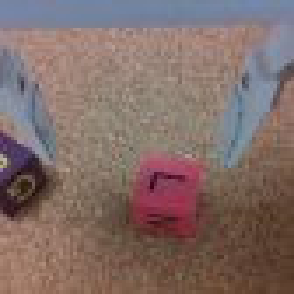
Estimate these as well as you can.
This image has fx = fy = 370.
[request] Swinging the camera left or right would put the purple block at <22, 176> closer to the centre of view. Which is it?
[reply] Left
[request] Which half of the picture would contain the purple block at <22, 176>, right or left, after a flip that keeps the top and bottom edges where they are?
[reply] Right
